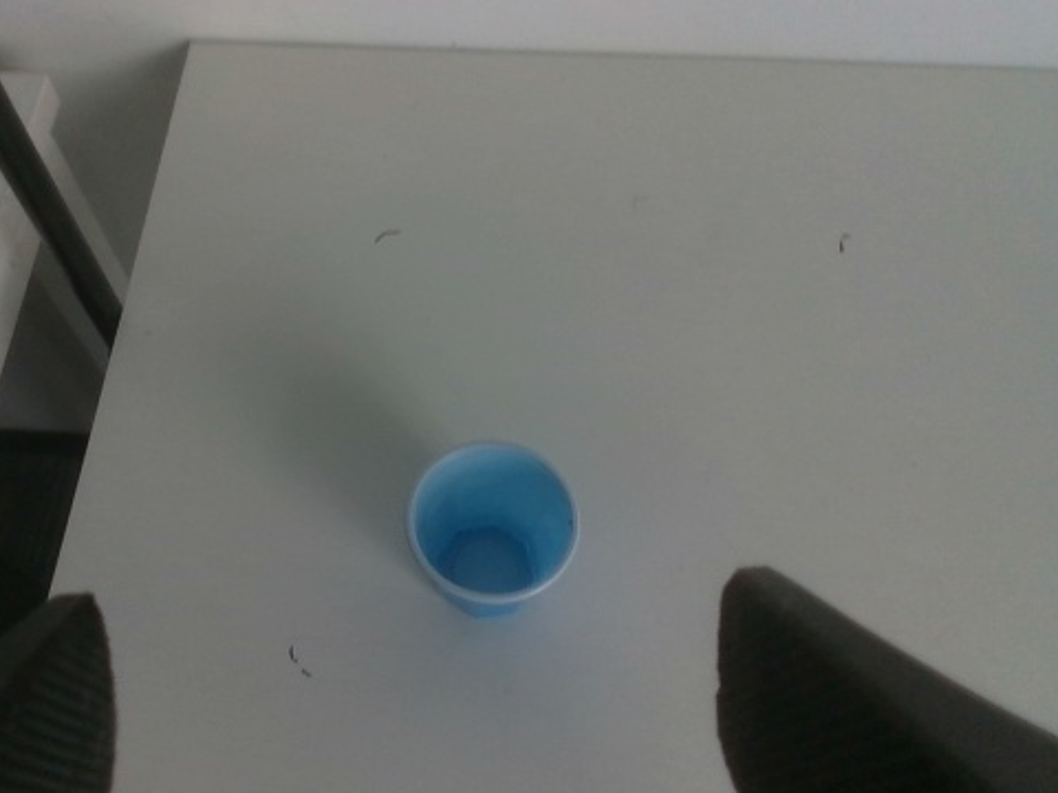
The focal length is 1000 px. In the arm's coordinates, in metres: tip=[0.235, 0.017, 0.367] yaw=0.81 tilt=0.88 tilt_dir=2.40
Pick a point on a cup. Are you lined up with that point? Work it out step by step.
Cup: pixel (492, 529)
Going straight down, the gripper lands: below the image
Offset right in the image ≈ 0.029 m
Offset up in the image ≈ 0.144 m
Image right, in the arm's axes = (cos(yaw), sin(yaw)) = (cos(0.81), sin(0.81)) = (0.689, 0.724)
Image up, in the arm's axes = (-sin(yaw), cos(yaw)) = (-0.724, 0.689)
Move = offset right × image right + offset up × image up = 0.029 × (0.689, 0.724) + 0.144 × (-0.724, 0.689) = (-0.084, 0.120) m
Target = tip + move = (0.235, 0.017) + (-0.084, 0.120) = (0.151, 0.137) m
Length of the move = √((-0.084)² + 0.120²) = 0.146 m
Lined up (within 0.02 m)? 0.146 ≥ 0.02, so no
